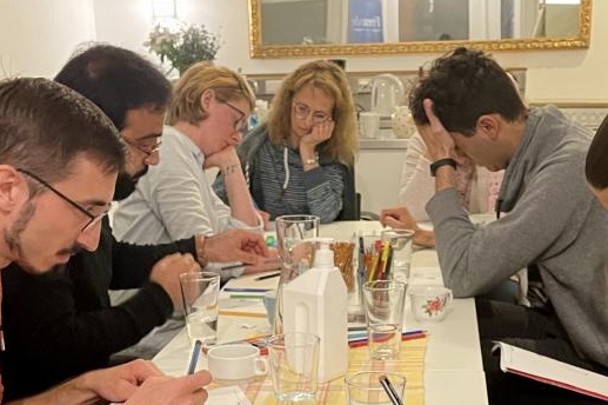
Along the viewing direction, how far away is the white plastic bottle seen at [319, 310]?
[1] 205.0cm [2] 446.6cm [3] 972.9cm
1
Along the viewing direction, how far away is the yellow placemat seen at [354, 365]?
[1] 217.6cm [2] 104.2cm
1
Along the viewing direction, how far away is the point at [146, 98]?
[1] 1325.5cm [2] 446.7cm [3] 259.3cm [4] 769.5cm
3
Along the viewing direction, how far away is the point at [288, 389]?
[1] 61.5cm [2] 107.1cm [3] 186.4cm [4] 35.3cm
3
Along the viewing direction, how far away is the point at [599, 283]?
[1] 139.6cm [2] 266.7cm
2
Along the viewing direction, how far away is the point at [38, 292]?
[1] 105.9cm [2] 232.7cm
2
